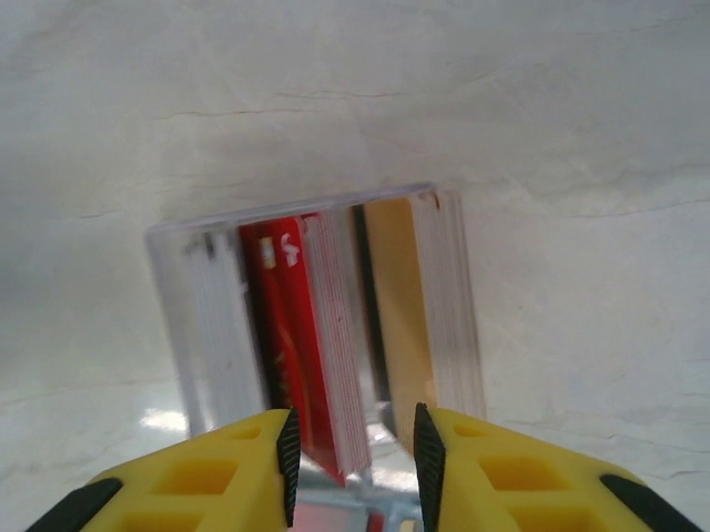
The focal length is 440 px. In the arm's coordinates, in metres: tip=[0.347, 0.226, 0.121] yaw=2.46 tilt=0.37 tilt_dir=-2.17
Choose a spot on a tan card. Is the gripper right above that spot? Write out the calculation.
Tan card: pixel (394, 299)
Going straight down, the gripper lands at: (360, 364)
Error right in the picture ≈ 0.010 m
Error up in the picture ≈ 0.022 m
Picture right, in the arm's axes = (cos(yaw), sin(yaw)) = (cos(2.46), sin(2.46)) = (-0.777, 0.630)
Picture up, in the arm's axes = (-sin(yaw), cos(yaw)) = (-0.630, -0.777)
Move = error right × picture right + error up × picture up = 0.010 × (-0.777, 0.630) + 0.022 × (-0.630, -0.777) = (-0.022, -0.011) m
Target = tip + move = (0.347, 0.226) + (-0.022, -0.011) = (0.325, 0.215) m
Length of the move = √((-0.022)² + (-0.011)²) = 0.025 m
Lined up (within 0.02 m)? 0.025 ≥ 0.02, so no
